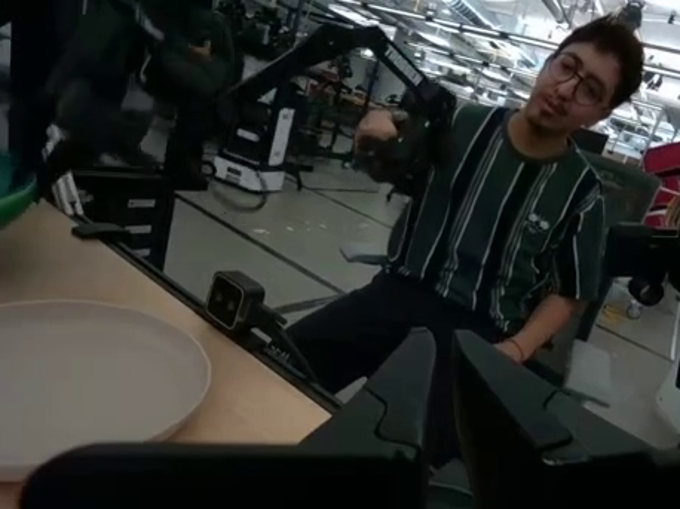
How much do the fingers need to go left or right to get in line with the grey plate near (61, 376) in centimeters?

Left: 25.9 centimeters

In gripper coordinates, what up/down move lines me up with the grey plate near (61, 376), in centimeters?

Down: 13.3 centimeters

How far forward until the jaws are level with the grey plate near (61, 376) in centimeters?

19.9 centimeters

